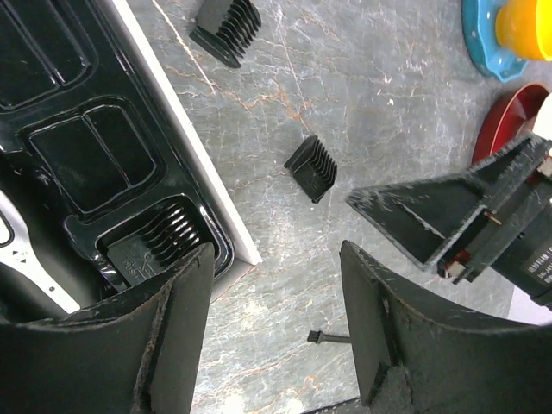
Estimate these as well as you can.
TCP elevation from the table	13 cm.
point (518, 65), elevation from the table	2 cm.
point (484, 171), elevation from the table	15 cm.
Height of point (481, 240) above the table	15 cm.
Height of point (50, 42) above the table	4 cm.
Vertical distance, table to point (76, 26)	5 cm.
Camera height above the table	24 cm.
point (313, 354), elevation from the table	0 cm.
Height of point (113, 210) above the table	5 cm.
